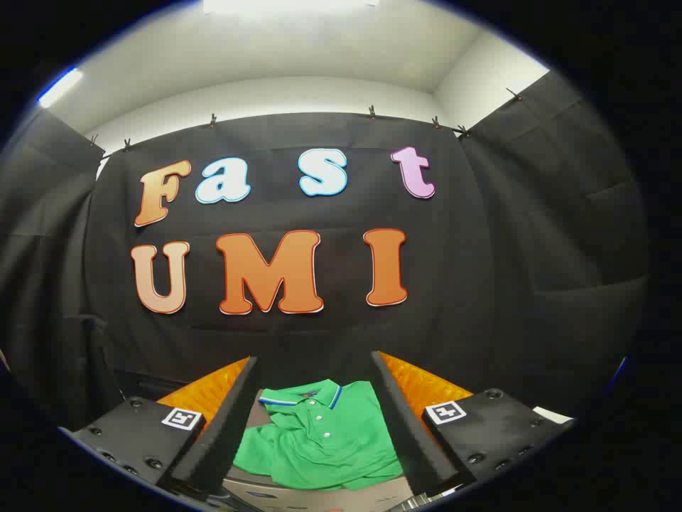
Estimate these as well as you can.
How far from the camera would you say the spot at (205, 360) is in centimeters?
70.7 cm
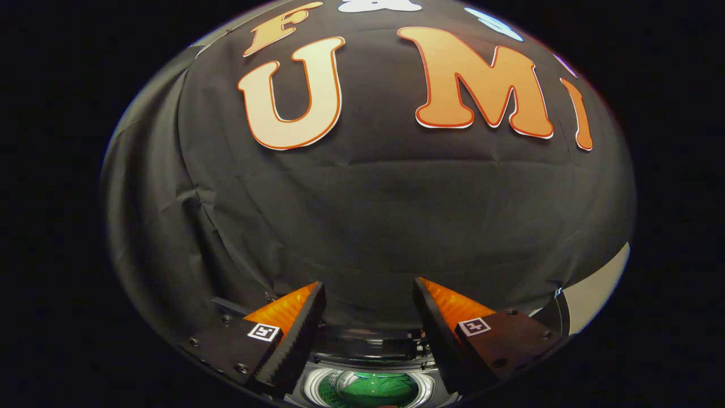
How far from the camera would you say the booth wall @ (368, 215) is in centimeters?
47.0 cm
